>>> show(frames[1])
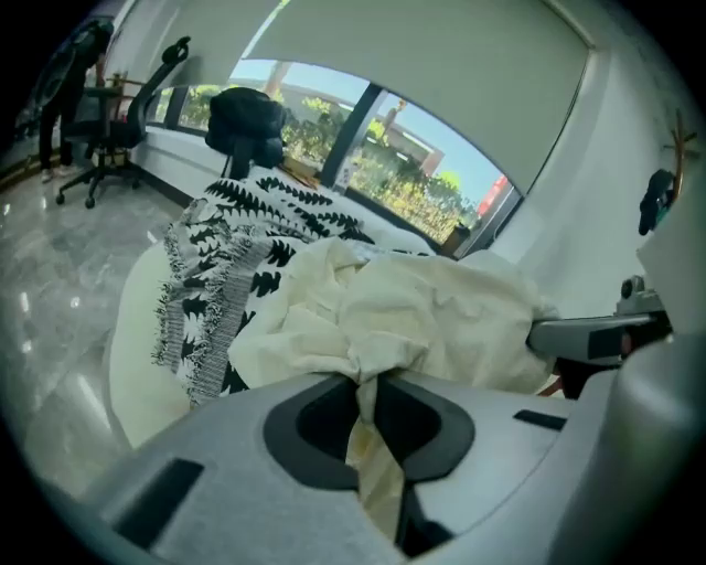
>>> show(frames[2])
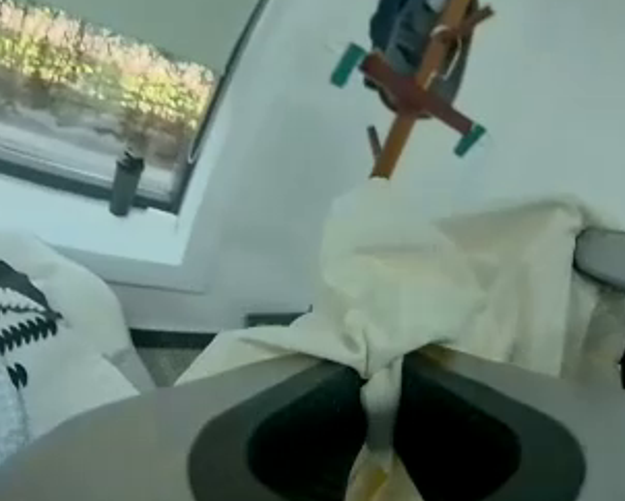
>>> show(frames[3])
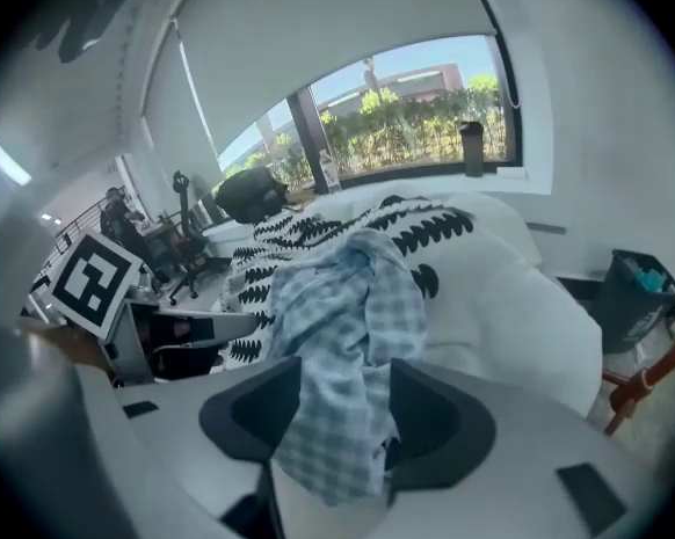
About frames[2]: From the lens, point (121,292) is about 90.4 cm away.
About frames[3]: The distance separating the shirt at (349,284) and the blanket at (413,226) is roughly 13.9 cm.
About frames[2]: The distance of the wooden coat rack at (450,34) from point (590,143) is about 95.4 cm.
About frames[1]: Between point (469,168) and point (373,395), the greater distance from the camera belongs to point (469,168).
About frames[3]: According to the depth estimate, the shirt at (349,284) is 19.0 cm from the camera.
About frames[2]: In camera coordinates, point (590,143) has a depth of 82.4 cm.
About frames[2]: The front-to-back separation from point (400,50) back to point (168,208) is 68.4 cm.
